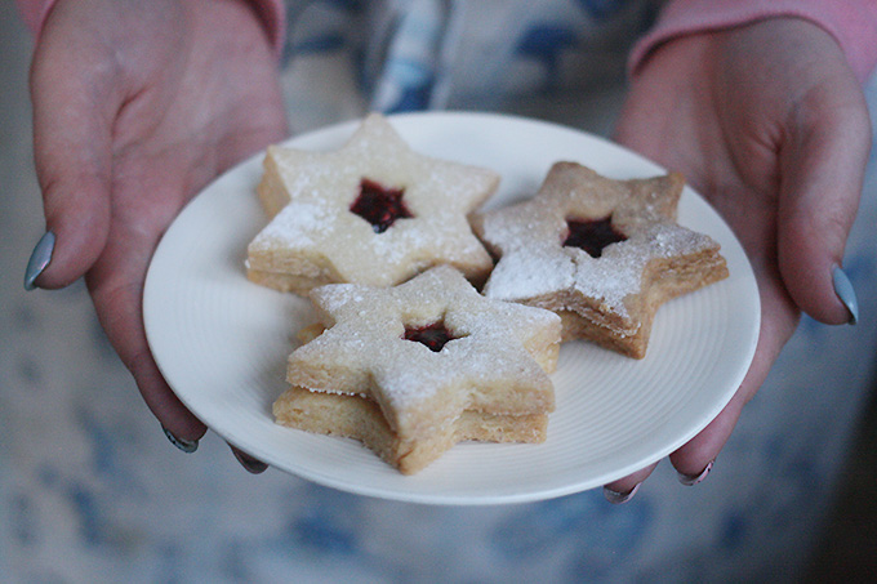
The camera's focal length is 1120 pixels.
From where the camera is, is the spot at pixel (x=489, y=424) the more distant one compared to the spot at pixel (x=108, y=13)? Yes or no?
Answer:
no
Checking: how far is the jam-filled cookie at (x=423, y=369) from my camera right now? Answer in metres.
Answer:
0.303
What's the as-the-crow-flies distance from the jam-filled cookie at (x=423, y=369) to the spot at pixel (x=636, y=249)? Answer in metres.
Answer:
0.085
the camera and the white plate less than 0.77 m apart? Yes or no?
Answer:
yes
